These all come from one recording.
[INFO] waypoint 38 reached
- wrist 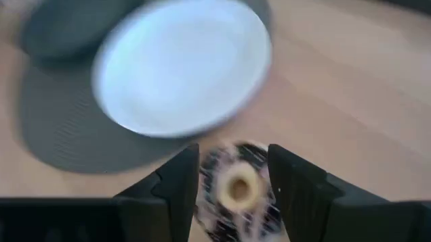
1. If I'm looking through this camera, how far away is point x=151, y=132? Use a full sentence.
Relative to the camera, point x=151, y=132 sits at a depth of 198 mm.
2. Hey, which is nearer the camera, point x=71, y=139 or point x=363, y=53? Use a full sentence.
From the camera's viewpoint, the closer of point x=71, y=139 and point x=363, y=53 is point x=363, y=53.
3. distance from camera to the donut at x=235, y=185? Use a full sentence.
The image puts the donut at x=235, y=185 at a depth of 183 mm.
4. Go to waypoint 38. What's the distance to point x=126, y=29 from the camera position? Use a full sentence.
Relative to the camera, point x=126, y=29 sits at a depth of 276 mm.
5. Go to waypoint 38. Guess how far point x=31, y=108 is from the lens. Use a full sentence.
Point x=31, y=108 sits 275 mm from the camera.
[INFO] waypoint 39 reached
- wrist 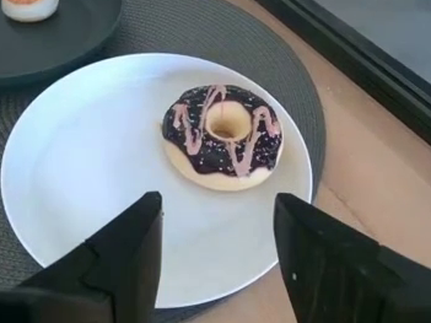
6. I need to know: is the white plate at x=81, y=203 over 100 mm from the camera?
yes
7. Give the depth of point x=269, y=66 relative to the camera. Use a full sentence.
Point x=269, y=66 appears at a camera distance of 342 mm.
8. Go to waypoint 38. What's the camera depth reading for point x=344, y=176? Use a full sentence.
Seen from the camera, point x=344, y=176 lies at a depth of 168 mm.
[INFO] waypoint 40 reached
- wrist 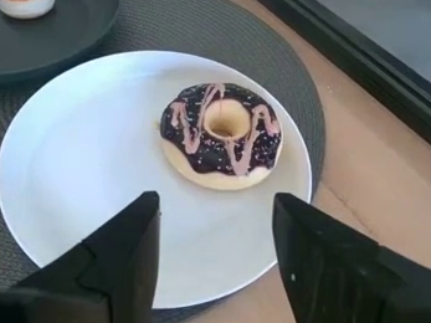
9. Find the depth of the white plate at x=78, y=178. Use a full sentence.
The distance from the camera to the white plate at x=78, y=178 is 249 mm.
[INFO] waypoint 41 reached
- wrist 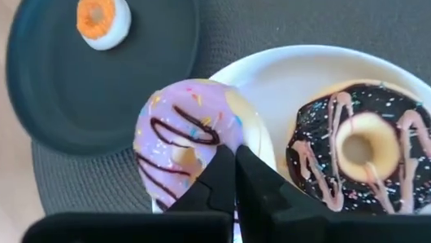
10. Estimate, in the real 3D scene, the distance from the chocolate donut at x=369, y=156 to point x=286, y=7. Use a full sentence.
Between the chocolate donut at x=369, y=156 and point x=286, y=7, the distance is 114 mm.
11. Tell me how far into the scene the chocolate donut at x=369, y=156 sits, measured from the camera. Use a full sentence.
The distance between the lens and the chocolate donut at x=369, y=156 is 147 mm.
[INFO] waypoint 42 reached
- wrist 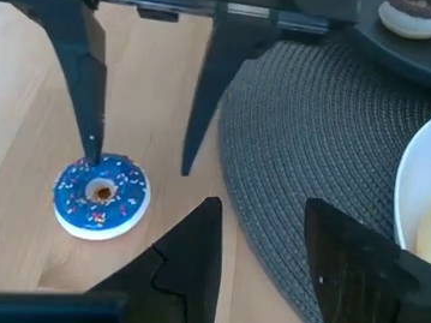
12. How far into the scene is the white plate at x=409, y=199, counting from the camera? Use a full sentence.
From the lens, the white plate at x=409, y=199 is about 204 mm away.
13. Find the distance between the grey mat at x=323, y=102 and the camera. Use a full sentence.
The camera sees the grey mat at x=323, y=102 at a depth of 257 mm.
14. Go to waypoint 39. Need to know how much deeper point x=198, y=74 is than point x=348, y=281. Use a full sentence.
Relative to point x=348, y=281, point x=198, y=74 is further back by 234 mm.
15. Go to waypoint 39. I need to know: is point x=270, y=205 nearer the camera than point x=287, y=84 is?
yes
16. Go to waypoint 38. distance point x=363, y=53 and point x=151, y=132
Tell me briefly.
Straight-line distance, point x=363, y=53 to point x=151, y=132: 210 mm.
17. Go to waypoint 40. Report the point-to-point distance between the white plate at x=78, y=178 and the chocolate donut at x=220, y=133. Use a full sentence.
The chocolate donut at x=220, y=133 lies at a distance from the white plate at x=78, y=178 of about 96 mm.
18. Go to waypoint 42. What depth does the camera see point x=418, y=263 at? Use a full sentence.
From the lens, point x=418, y=263 is about 69 mm away.
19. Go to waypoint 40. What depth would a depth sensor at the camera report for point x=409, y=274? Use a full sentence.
The range from the camera to point x=409, y=274 is 69 mm.
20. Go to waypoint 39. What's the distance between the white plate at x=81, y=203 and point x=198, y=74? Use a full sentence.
distance from the white plate at x=81, y=203 to point x=198, y=74 is roughly 133 mm
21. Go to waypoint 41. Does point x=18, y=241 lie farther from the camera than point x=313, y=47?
yes
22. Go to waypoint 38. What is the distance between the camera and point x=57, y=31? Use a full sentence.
The distance from the camera to point x=57, y=31 is 318 mm.
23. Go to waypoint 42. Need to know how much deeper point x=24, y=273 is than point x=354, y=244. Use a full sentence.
From the camera, point x=24, y=273 is more distant than point x=354, y=244 by 113 mm.
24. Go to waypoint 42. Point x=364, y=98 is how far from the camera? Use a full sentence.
The distance from the camera to point x=364, y=98 is 260 mm.
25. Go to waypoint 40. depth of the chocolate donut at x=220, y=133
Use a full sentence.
The range from the camera to the chocolate donut at x=220, y=133 is 271 mm.
